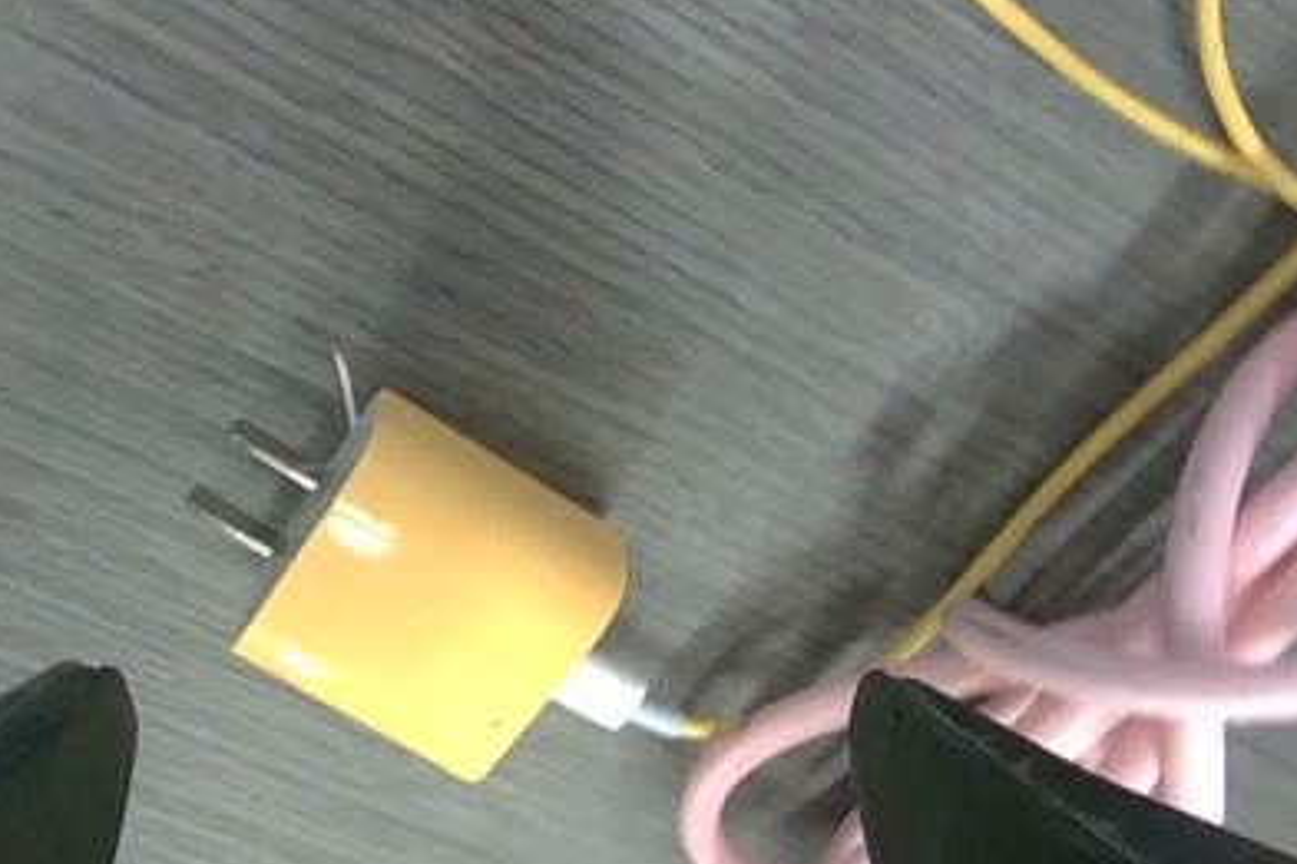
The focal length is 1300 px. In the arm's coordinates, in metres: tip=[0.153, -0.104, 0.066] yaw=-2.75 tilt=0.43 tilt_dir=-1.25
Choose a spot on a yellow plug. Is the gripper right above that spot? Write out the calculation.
Yellow plug: at (431, 580)
Where the gripper would land: (481, 594)
Error right in the image ≈ -0.007 m
Error up in the image ≈ 0.002 m
Image right, in the arm's axes = (cos(yaw), sin(yaw)) = (cos(-2.75), sin(-2.75)) = (-0.924, -0.382)
Image up, in the arm's axes = (-sin(yaw), cos(yaw)) = (0.382, -0.924)
Move = error right * image right + error up * image up = -0.007 * (-0.924, -0.382) + 0.002 * (0.382, -0.924) = (0.007, 0.001) m
Target = tip + move = (0.153, -0.104) + (0.007, 0.001) = (0.160, -0.103) m
Length of the move = sqrt(0.007^2 + 0.001^2) = 0.007 m
Lined up (within 0.02 m)? 0.007 < 0.02, so yes
